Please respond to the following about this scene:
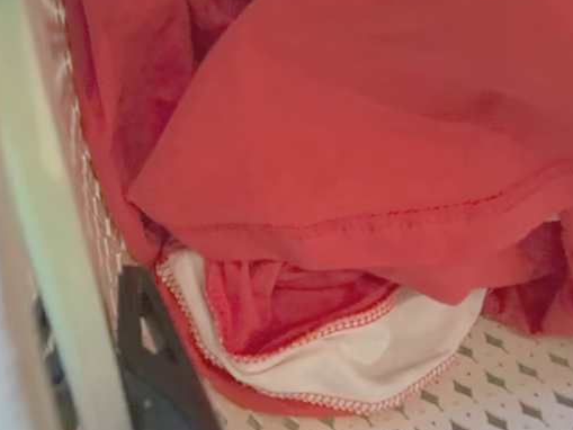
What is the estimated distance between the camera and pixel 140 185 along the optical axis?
0.14 metres

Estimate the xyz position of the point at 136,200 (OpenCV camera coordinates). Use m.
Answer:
(-0.038, -0.004, 0.138)

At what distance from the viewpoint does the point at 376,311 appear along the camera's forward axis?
17.1 centimetres

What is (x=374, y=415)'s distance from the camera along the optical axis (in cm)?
18.2

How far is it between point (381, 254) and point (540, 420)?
0.255ft

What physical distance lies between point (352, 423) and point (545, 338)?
7.8cm

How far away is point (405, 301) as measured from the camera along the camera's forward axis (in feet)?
0.58

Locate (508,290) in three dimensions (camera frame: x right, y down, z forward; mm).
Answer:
(72, 26, 217)

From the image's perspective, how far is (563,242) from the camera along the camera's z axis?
0.20 metres

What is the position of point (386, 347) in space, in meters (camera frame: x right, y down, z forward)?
(0.028, 0.039, 0.178)

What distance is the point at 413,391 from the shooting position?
188 mm

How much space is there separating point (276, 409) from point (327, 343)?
0.086 feet

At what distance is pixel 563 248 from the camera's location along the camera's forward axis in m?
0.20

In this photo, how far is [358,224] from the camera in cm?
14.6

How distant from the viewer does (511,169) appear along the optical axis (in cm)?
15.4

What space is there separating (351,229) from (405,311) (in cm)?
4.4

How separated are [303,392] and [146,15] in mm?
115

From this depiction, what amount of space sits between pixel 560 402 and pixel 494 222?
7.0 centimetres
